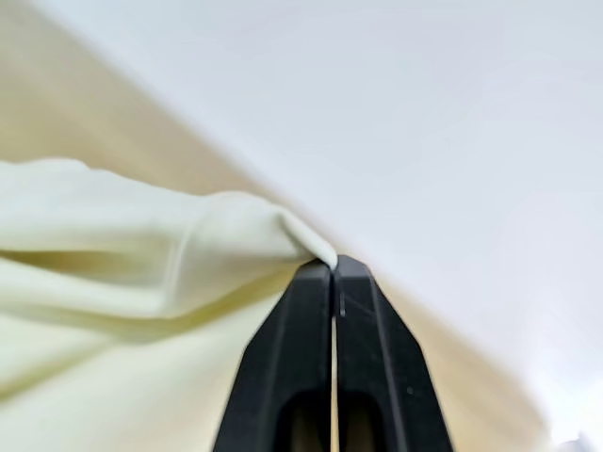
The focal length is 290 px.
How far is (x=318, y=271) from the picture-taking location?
0.273ft

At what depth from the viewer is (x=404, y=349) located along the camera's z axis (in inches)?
2.38

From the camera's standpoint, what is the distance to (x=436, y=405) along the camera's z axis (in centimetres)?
5.3

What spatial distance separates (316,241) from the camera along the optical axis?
87 mm

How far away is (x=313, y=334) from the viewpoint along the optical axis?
0.062 m

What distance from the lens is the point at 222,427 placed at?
51 mm

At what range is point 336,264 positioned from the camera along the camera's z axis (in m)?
0.086

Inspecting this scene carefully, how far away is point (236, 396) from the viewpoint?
5.5 centimetres
